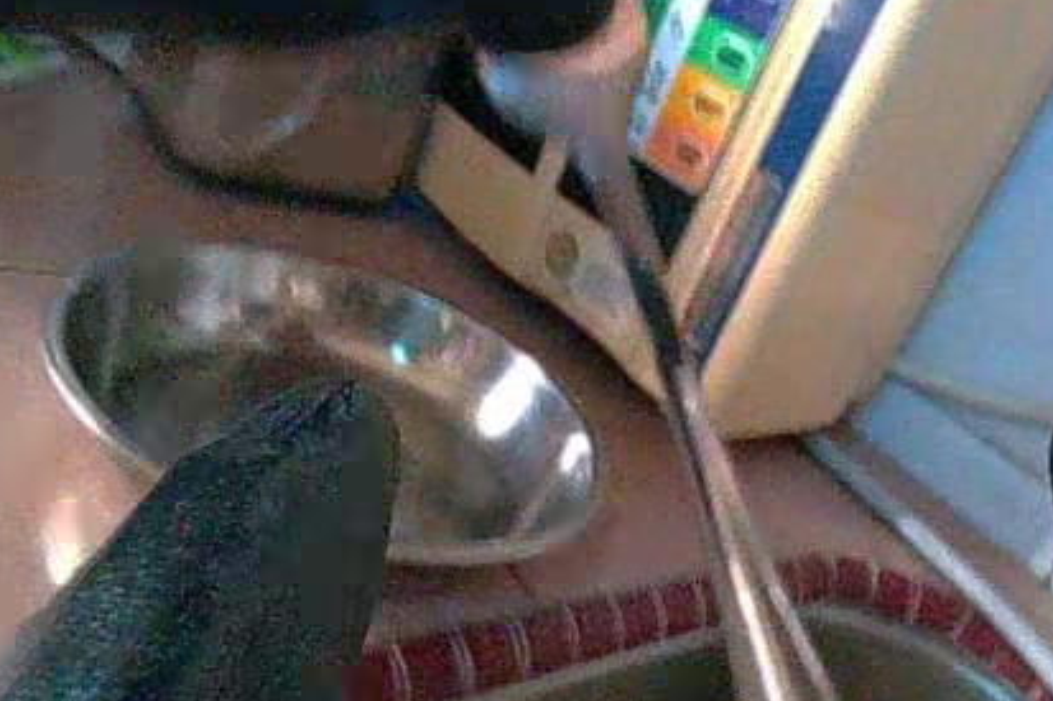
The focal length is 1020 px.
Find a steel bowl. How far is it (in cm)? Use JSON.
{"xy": [172, 335], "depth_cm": 32.1}
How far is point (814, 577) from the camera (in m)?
0.378
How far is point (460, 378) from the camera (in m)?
0.363
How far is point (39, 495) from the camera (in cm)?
25.3
